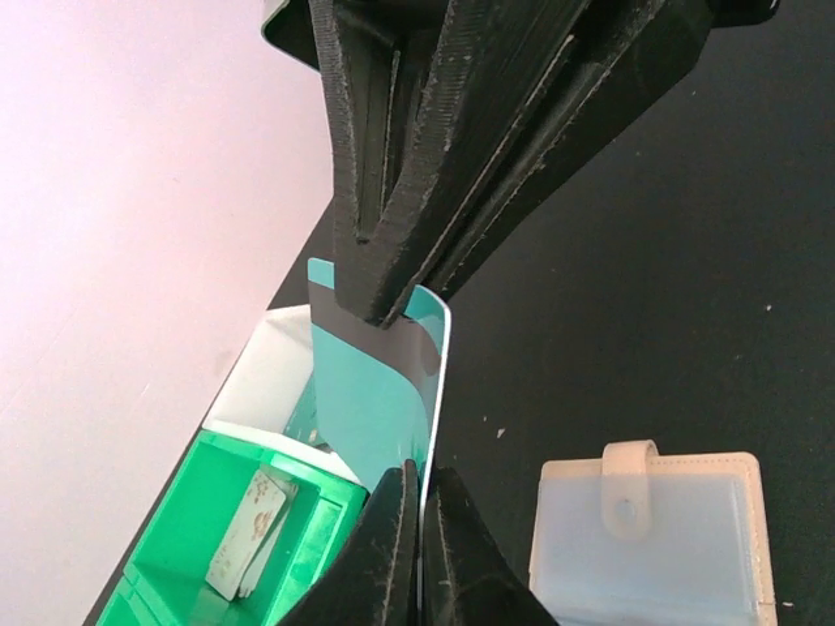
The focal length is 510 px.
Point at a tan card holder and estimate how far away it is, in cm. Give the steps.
Pixel: (652, 535)
Edges: (534, 533), (766, 533)
Span in pixels = 766 - 534 = 232 px
Physical span: about 10.4 cm
Depth = focal length * physical span / span in pixels = 510 * 10.4 / 232 = 22.9 cm
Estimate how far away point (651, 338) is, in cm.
28.0
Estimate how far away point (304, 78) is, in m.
0.751
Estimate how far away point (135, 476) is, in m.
0.637
